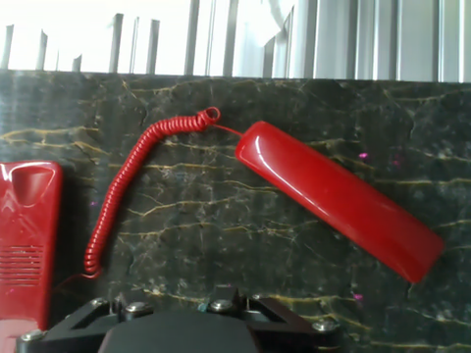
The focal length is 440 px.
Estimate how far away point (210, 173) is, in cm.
43.3
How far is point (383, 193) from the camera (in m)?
0.412
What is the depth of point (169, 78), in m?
0.451
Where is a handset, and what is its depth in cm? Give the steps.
Location: (334, 194)
Edge pixels: (246, 132), (432, 263)
Apparent span = √((432 − 246)² + (263 − 132)²) = 228 px
Actual span ≈ 19.2 cm
Distance = focal length × actual span ÷ apparent span = 440 × 19.2 ÷ 228 = 37.1 cm
